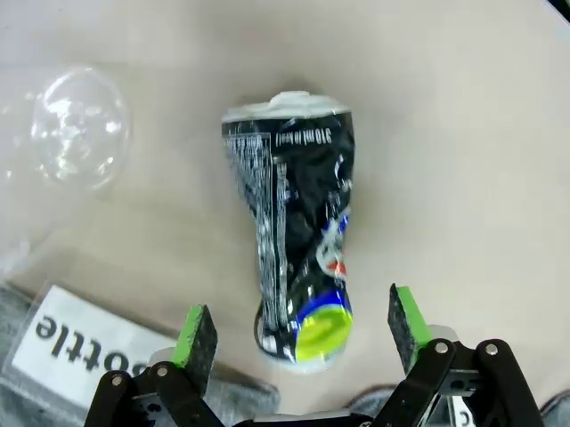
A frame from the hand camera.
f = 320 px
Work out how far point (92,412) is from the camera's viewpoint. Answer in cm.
7.0 centimetres
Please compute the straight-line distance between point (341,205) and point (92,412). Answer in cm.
11.9 centimetres
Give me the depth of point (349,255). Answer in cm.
19.8 centimetres
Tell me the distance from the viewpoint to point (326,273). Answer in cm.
14.9 centimetres
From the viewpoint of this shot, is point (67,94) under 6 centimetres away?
no
